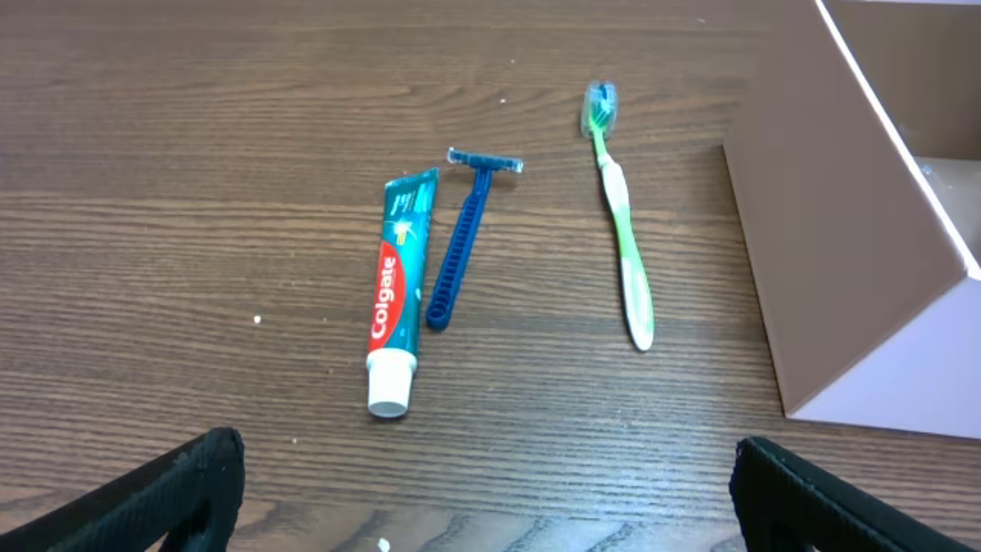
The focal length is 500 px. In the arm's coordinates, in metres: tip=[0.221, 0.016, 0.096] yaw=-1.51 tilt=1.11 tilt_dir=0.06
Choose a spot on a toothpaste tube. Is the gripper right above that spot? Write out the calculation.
Toothpaste tube: at (410, 192)
Going straight down, the gripper lands at: (489, 547)
Error right in the image: about -0.044 m
Error up in the image: about 0.167 m
Image right, in the arm's axes = (cos(yaw), sin(yaw)) = (cos(-1.51), sin(-1.51)) = (0.061, -0.998)
Image up, in the arm's axes = (-sin(yaw), cos(yaw)) = (0.998, 0.061)
Move = error right * image right + error up * image up = -0.044 * (0.061, -0.998) + 0.167 * (0.998, 0.061) = (0.164, 0.054) m
Target = tip + move = (0.221, 0.016) + (0.164, 0.054) = (0.385, 0.070) m
Length of the move = sqrt(0.164^2 + 0.054^2) = 0.173 m
Lined up (within 0.02 m)? 0.173 >= 0.02, so no
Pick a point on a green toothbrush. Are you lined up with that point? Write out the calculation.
Green toothbrush: at (601, 92)
Going straight down, the gripper lands at: (489, 547)
Error right in the image: about 0.068 m
Error up in the image: about 0.252 m
Image right, in the arm's axes = (cos(yaw), sin(yaw)) = (cos(-1.51), sin(-1.51)) = (0.061, -0.998)
Image up, in the arm's axes = (-sin(yaw), cos(yaw)) = (0.998, 0.061)
Move = error right * image right + error up * image up = 0.068 * (0.061, -0.998) + 0.252 * (0.998, 0.061) = (0.256, -0.052) m
Target = tip + move = (0.221, 0.016) + (0.256, -0.052) = (0.477, -0.036) m
Length of the move = sqrt(0.256^2 + (-0.052)^2) = 0.261 m
Lined up (within 0.02 m)? 0.261 >= 0.02, so no
